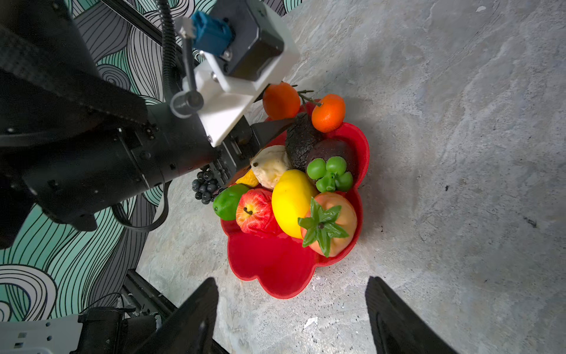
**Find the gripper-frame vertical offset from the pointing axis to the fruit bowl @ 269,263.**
It's 14 centimetres down in the gripper's frame.

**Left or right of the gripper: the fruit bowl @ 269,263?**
The answer is left.

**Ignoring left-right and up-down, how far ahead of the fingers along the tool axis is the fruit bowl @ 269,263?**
Close to 13 centimetres.

